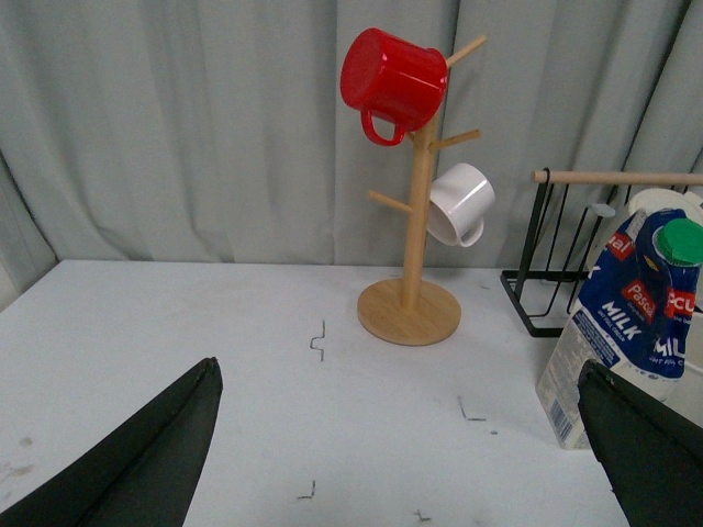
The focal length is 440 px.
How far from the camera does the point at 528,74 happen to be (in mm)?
461

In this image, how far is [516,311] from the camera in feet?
1.810

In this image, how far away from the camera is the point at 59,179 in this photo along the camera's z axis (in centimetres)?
54.4

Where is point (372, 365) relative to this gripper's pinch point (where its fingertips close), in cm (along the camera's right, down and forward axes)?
(1.4, 7.9, 36.6)

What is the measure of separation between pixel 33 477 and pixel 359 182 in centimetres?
42.8

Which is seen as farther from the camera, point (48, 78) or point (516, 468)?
point (48, 78)

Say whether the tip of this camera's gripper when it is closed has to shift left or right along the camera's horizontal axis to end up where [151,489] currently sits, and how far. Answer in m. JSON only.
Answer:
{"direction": "left", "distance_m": 0.042}

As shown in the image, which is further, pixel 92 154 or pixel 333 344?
pixel 92 154

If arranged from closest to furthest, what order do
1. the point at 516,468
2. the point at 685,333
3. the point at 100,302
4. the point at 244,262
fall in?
the point at 685,333
the point at 516,468
the point at 100,302
the point at 244,262

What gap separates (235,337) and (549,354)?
1.164 ft

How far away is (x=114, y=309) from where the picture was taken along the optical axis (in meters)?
0.548

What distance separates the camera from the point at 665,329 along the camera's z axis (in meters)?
0.291

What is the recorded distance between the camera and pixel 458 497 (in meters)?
0.343

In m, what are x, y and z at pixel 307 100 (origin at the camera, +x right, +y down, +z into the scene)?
(-0.050, -0.191, 0.491)

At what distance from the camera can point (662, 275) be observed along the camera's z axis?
0.970 feet

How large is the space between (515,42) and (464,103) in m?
0.076

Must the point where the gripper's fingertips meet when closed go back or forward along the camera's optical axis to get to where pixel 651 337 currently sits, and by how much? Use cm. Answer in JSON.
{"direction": "forward", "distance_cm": 20.1}

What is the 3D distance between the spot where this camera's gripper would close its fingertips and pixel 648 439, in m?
0.051

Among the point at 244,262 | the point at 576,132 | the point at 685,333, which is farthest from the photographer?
the point at 244,262

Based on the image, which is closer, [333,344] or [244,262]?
[333,344]

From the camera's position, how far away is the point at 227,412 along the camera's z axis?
1.353 feet

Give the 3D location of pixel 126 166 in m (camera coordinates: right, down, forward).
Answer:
(-0.274, -0.127, 0.530)

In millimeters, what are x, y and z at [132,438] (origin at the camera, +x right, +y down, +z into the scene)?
(-37, 28, 73)

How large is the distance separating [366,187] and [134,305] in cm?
32.9

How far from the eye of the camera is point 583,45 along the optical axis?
458mm

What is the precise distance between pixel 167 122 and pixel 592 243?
1.654 ft

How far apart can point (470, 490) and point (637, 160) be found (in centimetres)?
42.7
